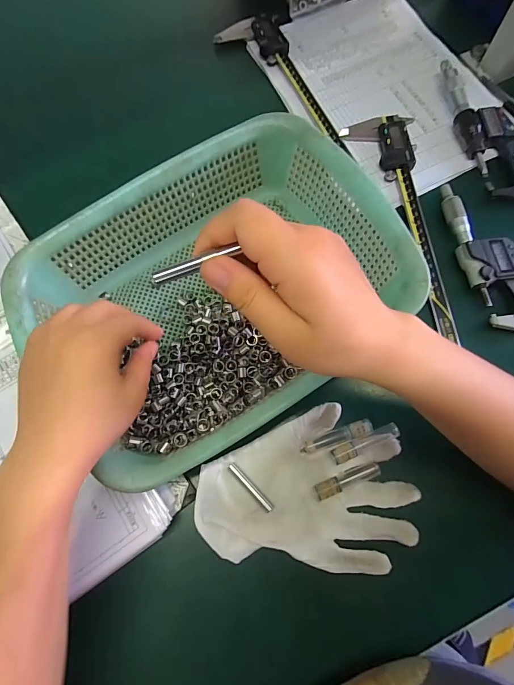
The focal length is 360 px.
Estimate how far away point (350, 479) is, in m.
0.290
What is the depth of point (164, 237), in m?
0.266
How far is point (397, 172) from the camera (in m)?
0.360
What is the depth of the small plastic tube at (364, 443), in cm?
30.3
